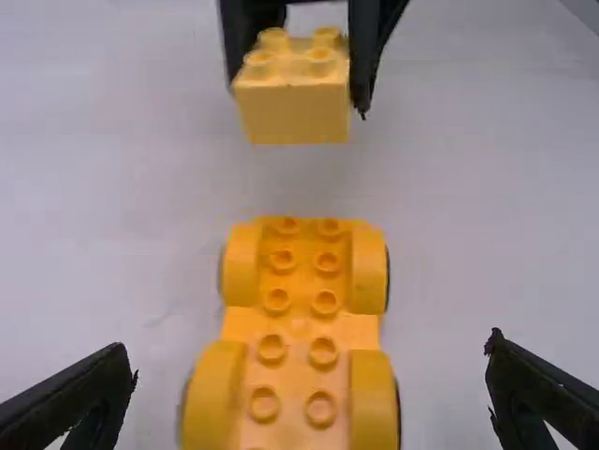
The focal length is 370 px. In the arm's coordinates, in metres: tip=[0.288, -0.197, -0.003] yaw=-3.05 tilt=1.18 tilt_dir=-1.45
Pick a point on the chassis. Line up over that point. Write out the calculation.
Chassis: pixel (300, 328)
Going straight down, the gripper lands at: (313, 380)
Error right in the image ≈ -0.004 m
Error up in the image ≈ 0.016 m
Image right, in the arm's axes = (cos(yaw), sin(yaw)) = (cos(-3.05), sin(-3.05)) = (-0.996, -0.091)
Image up, in the arm's axes = (-sin(yaw), cos(yaw)) = (0.091, -0.996)
Move = error right × image right + error up × image up = -0.004 × (-0.996, -0.091) + 0.016 × (0.091, -0.996) = (0.005, -0.016) m
Target = tip + move = (0.288, -0.197) + (0.005, -0.016) = (0.293, -0.213) m
Distance to move = √(0.005² + (-0.016)²) = 0.017 m
Lined up already (within 0.02 m)? 0.017 < 0.02, so yes
